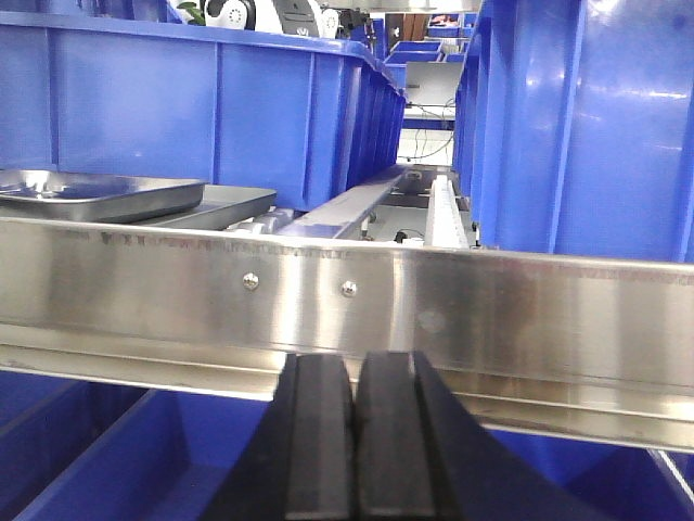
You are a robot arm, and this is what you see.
Seen from the camera, the spot at column 437, row 454 lies at a depth of 7.6 cm.
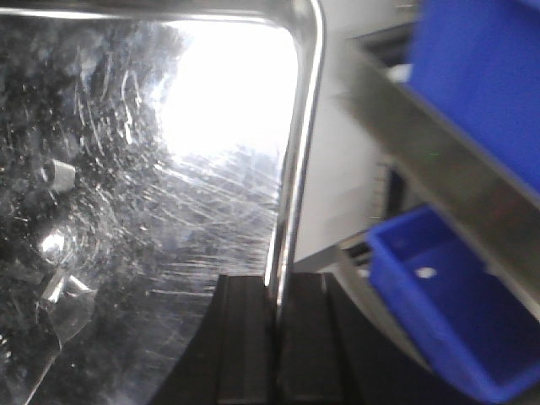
Seen from the camera, the spot at column 310, row 36 lies at a depth of 14.8 cm.
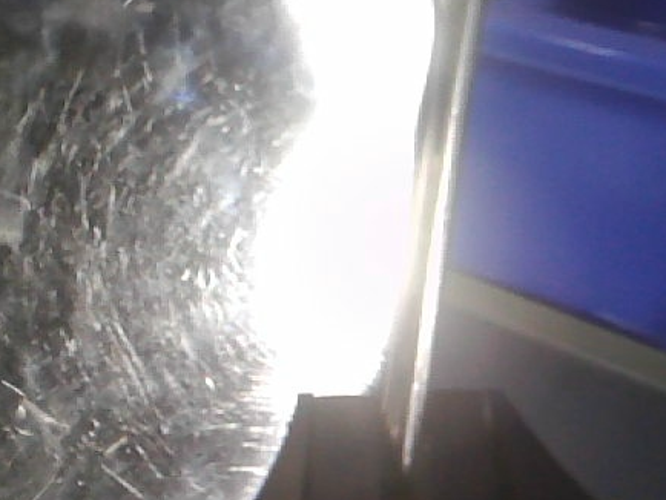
Seen from the camera, the spot at column 95, row 42 lies at a depth of 16.9 cm.
